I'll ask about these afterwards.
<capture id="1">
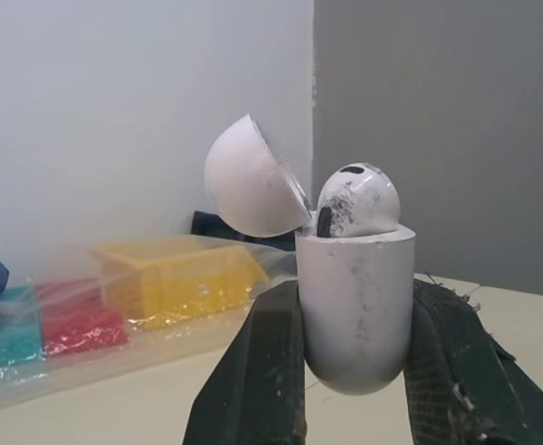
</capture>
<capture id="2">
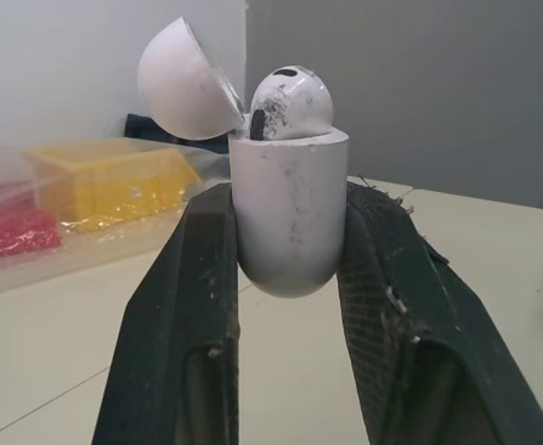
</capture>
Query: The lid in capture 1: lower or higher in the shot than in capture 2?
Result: Lower
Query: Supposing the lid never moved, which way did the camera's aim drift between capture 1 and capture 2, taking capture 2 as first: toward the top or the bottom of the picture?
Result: The top
